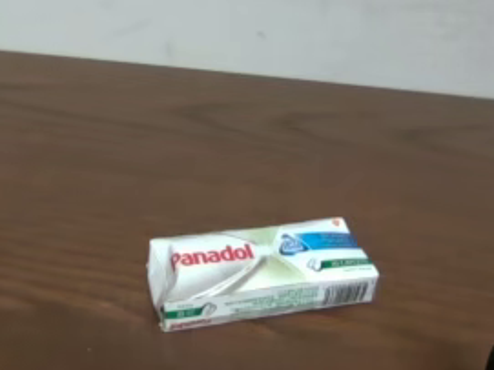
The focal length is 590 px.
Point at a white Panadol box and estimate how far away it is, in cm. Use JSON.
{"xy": [228, 276], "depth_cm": 31.7}
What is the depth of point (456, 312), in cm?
34.3
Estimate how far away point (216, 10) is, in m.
0.58
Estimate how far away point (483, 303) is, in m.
0.35
